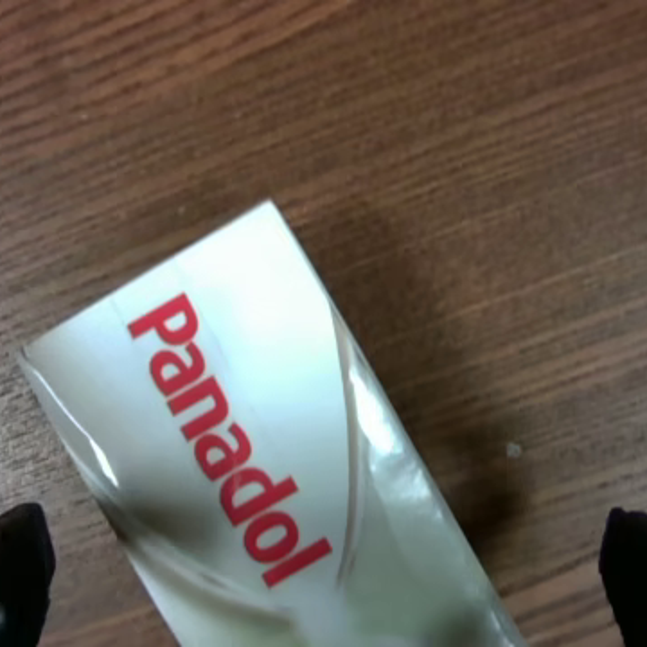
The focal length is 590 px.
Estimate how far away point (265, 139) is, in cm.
11.8
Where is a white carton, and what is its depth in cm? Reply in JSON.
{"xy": [205, 383], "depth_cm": 8.6}
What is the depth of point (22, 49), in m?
0.12
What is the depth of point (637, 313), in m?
0.12
